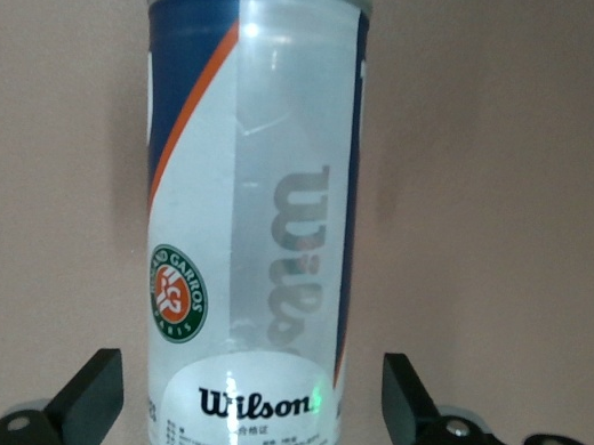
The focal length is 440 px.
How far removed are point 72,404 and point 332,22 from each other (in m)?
0.124

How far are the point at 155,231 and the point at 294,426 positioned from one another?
74mm

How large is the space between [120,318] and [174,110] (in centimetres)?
12.1

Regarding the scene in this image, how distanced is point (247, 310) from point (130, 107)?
0.111 meters

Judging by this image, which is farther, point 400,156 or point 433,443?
point 400,156

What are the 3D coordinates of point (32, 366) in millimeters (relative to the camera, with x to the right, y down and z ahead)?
(-124, 68, 204)

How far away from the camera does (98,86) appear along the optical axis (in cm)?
18.3

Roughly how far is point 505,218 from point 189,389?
0.515 ft

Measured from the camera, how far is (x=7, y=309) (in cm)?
19.8

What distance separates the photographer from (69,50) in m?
0.180

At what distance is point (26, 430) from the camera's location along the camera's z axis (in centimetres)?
10.1

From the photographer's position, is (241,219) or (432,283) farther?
(432,283)

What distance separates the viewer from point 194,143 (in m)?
0.121

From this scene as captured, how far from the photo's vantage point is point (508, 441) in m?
0.229

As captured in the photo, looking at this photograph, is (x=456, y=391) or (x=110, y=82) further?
(x=456, y=391)

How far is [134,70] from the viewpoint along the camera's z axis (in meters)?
0.183

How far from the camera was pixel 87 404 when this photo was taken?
0.123 meters

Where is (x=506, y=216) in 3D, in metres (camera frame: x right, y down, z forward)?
(0.097, -0.003, 0.207)

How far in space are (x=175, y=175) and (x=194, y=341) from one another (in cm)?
5.0

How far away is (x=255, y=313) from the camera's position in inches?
5.04

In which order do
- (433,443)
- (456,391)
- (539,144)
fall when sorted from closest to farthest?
(433,443) < (539,144) < (456,391)

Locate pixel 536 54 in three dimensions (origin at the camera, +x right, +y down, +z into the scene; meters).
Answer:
(0.105, -0.074, 0.194)

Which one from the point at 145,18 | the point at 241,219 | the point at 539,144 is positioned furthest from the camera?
the point at 539,144
